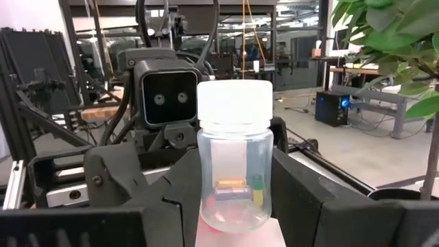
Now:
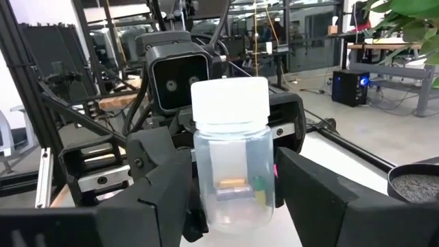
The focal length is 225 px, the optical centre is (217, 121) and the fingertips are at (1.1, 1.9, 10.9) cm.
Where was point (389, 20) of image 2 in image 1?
[366, 53]
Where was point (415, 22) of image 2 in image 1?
[389, 56]
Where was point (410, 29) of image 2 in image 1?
[384, 62]
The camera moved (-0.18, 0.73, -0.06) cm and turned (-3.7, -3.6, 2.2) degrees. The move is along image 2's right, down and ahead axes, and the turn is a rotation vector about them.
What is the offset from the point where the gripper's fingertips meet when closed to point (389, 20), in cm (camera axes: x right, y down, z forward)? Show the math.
In image 1: (366, 53)
Lens distortion: small
Corrected for the turn = (366, 53) rotated by (3.7, 3.6, -2.2) degrees = (388, 27)
Shift in y = 27 - 20 = 7 px, too small to triangulate
Estimated depth: about 21.5 cm
Right of the camera: about 16.7 cm
Down from the camera: about -9.7 cm
From the fingertips = (right, down, depth) - fingertips = (16.7, -9.7, 21.5) - (1.1, 1.9, 10.9) = (15.6, -11.6, 10.6) cm
Between the fingers? no
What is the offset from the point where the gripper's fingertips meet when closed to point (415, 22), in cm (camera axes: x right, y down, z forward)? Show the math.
In image 1: (389, 56)
Lens distortion: small
Corrected for the turn = (389, 56) rotated by (3.7, 3.6, -2.2) degrees = (414, 29)
Shift in y = 29 - 22 = 7 px, too small to triangulate
Estimated depth: about 21.3 cm
Right of the camera: about 19.0 cm
Down from the camera: about -9.5 cm
From the fingertips = (right, down, depth) - fingertips = (19.0, -9.5, 21.3) - (1.1, 1.9, 10.9) = (17.9, -11.4, 10.4) cm
Between the fingers? no
